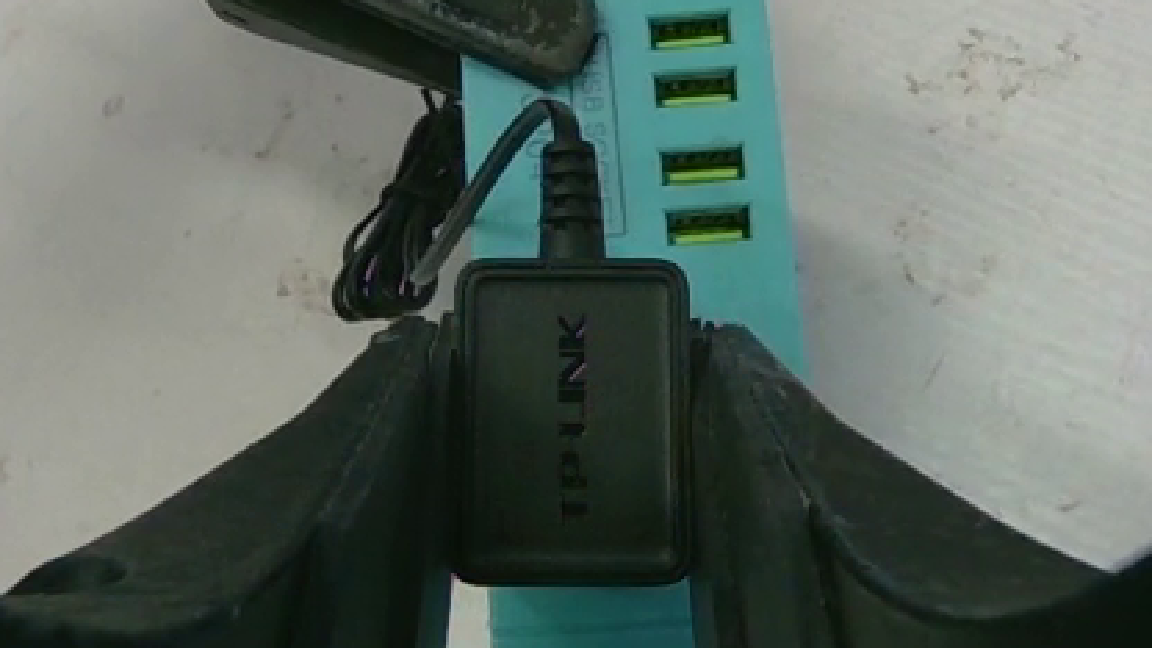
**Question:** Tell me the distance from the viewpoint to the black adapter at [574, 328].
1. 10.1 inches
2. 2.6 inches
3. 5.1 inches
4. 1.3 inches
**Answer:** 3

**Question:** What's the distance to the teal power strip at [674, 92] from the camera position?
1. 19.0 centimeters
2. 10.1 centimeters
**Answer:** 1

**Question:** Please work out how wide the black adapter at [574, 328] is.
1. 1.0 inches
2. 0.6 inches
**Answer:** 1

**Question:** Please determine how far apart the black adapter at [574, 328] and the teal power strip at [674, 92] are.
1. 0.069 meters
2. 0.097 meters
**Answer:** 1

